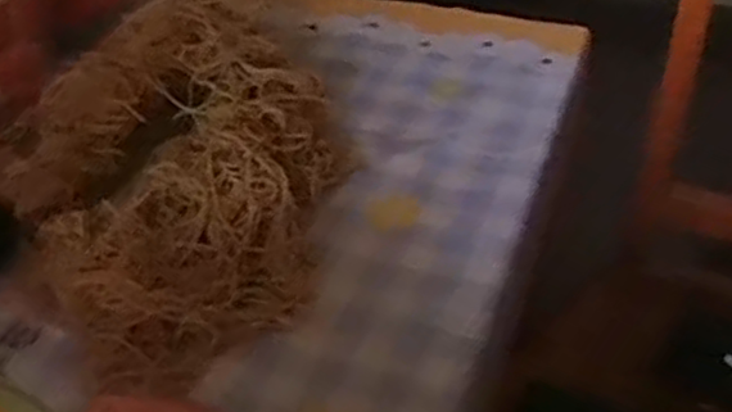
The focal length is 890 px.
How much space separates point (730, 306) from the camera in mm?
939

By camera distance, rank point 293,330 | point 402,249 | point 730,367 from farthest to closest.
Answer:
point 730,367
point 402,249
point 293,330

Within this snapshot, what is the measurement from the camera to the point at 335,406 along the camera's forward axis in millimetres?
536

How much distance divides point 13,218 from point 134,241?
0.369 feet

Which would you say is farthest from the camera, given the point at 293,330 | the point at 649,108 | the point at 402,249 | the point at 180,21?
the point at 649,108

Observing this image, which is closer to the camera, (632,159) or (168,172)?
(168,172)

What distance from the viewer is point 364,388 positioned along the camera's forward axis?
0.546 meters

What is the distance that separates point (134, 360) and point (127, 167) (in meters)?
0.164

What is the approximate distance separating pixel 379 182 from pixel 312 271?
4.35 inches

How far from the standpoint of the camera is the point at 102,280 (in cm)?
53.3

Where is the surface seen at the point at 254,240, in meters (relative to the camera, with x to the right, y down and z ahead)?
(-0.073, 0.023, 0.588)

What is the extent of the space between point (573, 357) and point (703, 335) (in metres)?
0.145

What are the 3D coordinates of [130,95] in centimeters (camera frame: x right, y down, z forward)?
(-17.2, -8.1, 64.4)

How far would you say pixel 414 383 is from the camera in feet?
1.813

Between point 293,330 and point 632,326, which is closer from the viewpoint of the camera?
point 293,330

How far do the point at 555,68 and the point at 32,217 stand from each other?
1.490ft

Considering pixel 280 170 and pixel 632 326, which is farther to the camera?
pixel 632 326

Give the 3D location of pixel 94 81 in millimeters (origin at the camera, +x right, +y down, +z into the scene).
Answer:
(-199, -92, 646)

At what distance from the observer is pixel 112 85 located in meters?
0.644

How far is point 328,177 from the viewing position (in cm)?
64.5

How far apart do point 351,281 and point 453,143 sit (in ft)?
0.567

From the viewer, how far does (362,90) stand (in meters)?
0.764

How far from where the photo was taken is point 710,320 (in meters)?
0.937
